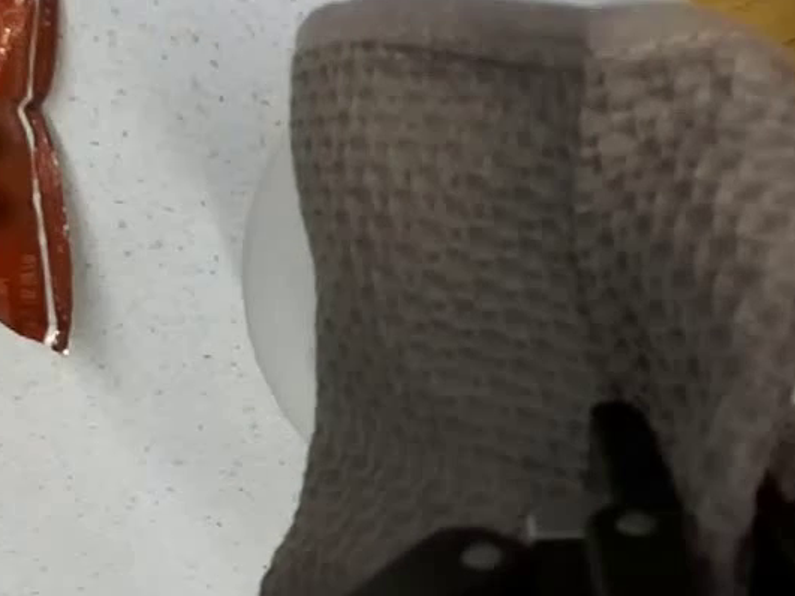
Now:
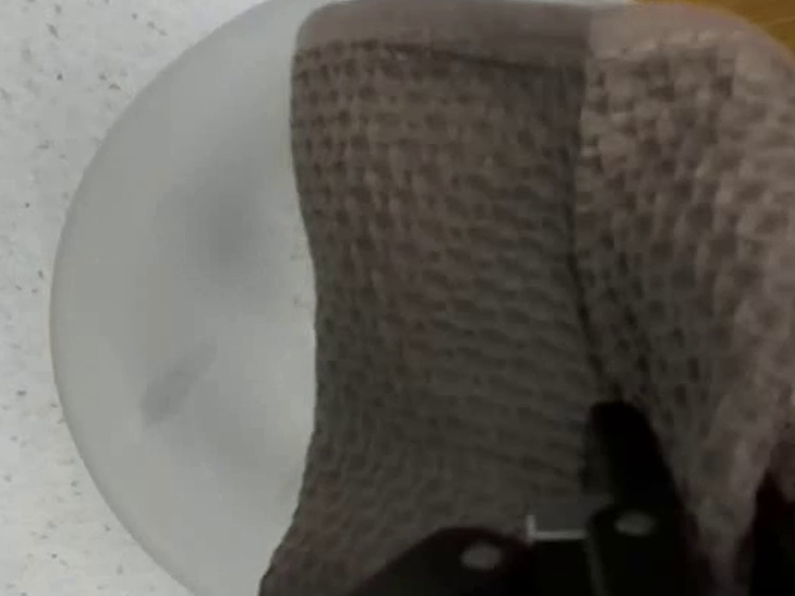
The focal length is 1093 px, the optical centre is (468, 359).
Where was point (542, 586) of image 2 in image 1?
on the gripper
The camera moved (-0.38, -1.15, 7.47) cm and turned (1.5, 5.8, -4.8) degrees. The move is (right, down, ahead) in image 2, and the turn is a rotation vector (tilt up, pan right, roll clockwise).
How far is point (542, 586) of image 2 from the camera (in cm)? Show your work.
In image 1: it moves with the camera, so can't triangulate
Depth ≈ 12.1 cm
